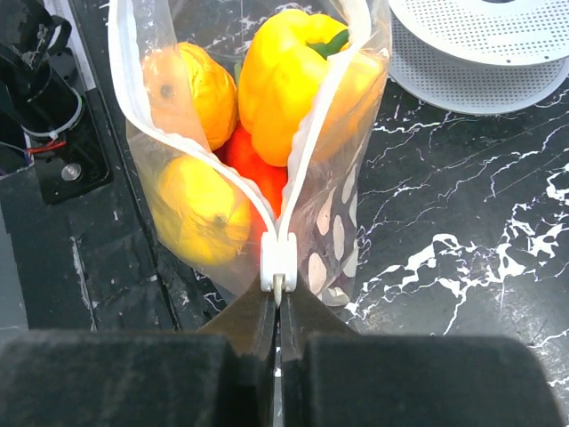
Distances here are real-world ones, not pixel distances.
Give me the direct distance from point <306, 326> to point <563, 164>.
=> ~36.5 centimeters
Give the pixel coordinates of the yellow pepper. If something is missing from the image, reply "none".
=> <288, 76>
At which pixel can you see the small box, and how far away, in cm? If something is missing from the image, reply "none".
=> none
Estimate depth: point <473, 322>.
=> ~29.9 centimeters
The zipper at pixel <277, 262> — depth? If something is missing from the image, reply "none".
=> ~10.9 centimeters
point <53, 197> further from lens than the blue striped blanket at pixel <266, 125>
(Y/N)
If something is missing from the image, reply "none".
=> none
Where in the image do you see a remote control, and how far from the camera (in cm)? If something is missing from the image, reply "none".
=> none
